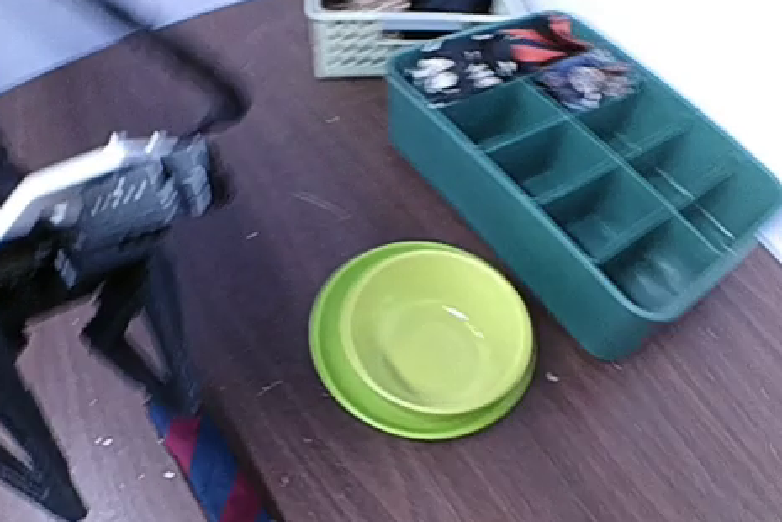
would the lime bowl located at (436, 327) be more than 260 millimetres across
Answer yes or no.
No
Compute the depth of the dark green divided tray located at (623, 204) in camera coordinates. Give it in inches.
Around 17.5 inches
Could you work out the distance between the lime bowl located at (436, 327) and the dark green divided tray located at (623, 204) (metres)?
Around 0.189 metres
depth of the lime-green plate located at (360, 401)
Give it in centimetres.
Around 35.4 centimetres
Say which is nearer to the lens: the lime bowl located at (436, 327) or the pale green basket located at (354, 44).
The lime bowl
